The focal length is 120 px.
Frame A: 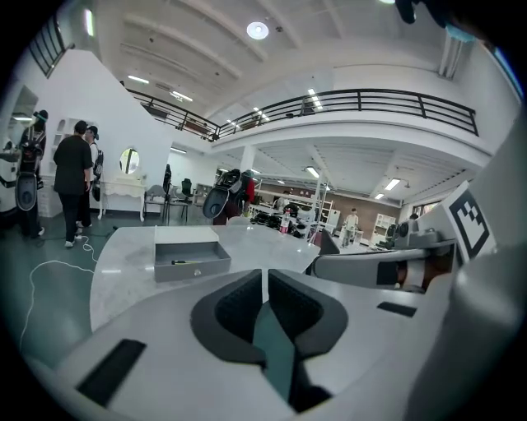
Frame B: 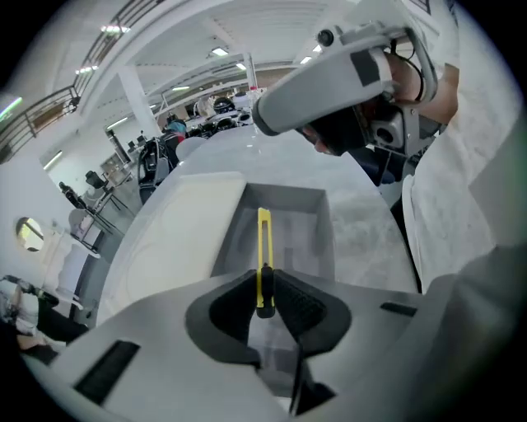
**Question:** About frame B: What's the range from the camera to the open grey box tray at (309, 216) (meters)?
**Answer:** 0.21 metres.

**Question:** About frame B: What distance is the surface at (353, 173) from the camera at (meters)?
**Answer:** 0.28 metres.

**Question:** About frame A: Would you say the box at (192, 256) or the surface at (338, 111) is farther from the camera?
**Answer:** The surface at (338, 111).

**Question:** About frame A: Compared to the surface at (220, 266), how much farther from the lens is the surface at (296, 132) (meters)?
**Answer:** 1.88 metres.

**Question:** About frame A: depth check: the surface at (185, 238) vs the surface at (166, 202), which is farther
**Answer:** The surface at (166, 202).

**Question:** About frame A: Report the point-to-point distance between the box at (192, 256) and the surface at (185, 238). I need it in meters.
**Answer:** 0.08 metres.

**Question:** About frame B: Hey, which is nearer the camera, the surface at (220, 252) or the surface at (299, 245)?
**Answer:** The surface at (220, 252).

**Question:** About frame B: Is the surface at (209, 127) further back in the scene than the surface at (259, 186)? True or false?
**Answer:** True.

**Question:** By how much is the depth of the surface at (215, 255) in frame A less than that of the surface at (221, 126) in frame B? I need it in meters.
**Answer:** 1.38 metres.

